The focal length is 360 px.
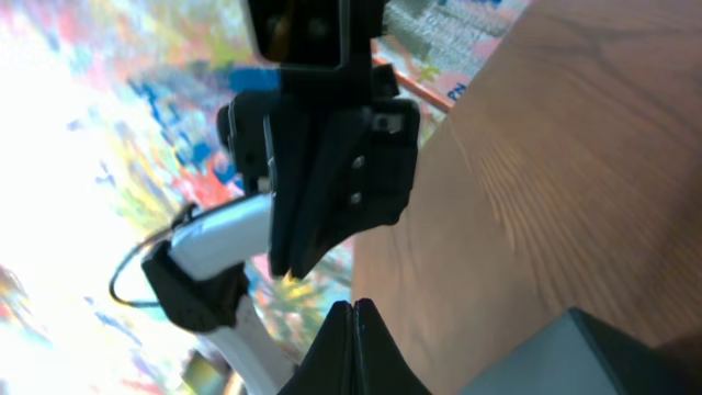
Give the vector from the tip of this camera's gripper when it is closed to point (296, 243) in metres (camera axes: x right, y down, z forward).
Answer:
(-0.020, -0.016, 0.045)

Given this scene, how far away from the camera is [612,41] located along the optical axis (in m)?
0.458

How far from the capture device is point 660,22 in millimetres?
402

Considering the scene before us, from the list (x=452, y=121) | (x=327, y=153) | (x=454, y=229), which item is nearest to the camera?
(x=327, y=153)

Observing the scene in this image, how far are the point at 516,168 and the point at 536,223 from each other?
118 millimetres

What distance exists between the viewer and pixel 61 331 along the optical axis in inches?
67.14

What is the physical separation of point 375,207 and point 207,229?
0.201m

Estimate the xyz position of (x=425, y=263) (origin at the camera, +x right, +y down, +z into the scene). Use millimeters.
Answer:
(138, 121, 636)

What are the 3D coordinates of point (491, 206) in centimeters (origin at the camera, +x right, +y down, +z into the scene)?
(21.6, 1.6, 53.2)

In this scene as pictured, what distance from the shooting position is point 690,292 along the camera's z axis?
259mm

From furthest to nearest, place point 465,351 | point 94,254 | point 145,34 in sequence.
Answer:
point 94,254 > point 145,34 > point 465,351

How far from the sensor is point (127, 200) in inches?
54.05

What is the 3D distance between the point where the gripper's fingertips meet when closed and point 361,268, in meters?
0.850

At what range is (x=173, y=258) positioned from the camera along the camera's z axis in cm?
34.9

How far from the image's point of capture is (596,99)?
0.438 meters

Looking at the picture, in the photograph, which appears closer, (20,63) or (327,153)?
(327,153)

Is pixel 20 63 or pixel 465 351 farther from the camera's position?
pixel 20 63

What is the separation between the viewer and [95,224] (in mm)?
1428

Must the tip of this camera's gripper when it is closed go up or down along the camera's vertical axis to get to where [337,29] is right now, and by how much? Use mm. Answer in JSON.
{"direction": "up", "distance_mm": 106}

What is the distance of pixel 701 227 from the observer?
272 mm

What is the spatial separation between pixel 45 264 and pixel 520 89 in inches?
75.50

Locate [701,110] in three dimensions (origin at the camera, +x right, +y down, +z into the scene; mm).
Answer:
(314, -76, 314)

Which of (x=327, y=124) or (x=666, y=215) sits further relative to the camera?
(x=666, y=215)

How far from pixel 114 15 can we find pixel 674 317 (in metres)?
1.421

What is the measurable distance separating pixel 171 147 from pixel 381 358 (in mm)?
1377

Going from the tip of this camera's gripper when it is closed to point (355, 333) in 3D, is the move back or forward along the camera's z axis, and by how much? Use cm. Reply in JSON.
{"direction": "back", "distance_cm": 1.9}

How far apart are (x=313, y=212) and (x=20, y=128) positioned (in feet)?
5.366
